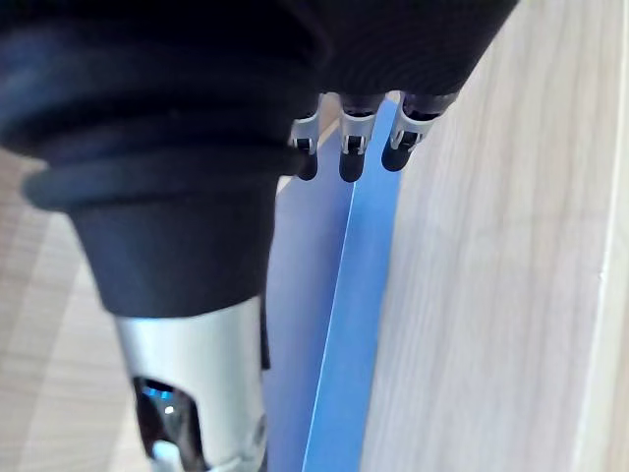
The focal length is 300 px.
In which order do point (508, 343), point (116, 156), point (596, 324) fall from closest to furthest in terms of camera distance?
1. point (116, 156)
2. point (596, 324)
3. point (508, 343)

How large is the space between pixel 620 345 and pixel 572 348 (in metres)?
0.018

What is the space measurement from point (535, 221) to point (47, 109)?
0.175m

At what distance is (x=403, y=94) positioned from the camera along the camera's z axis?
0.105 m

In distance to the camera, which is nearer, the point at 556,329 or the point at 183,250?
the point at 183,250

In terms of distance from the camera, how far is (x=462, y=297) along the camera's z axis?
0.159 meters

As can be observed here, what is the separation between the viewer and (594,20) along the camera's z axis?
13.7cm

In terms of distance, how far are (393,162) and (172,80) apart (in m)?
0.122

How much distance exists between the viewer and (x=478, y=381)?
14.6 centimetres

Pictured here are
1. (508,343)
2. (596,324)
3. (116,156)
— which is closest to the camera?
(116,156)

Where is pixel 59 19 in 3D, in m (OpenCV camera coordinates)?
(-0.033, -0.030, 0.038)

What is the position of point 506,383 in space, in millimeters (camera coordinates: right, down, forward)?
(92, 63, 136)

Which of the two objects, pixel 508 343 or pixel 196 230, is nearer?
pixel 196 230

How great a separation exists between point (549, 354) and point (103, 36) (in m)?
0.173

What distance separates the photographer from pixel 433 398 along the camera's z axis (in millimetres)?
163

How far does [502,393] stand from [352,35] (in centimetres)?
15.7

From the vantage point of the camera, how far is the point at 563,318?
4.86 inches

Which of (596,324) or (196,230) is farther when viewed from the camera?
(596,324)

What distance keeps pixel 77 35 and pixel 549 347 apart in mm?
175

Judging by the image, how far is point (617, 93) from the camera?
0.124 m

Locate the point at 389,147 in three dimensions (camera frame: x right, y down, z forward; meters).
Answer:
(0.040, -0.048, 0.143)

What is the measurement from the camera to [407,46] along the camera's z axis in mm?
66

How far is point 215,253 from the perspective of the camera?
0.053 metres
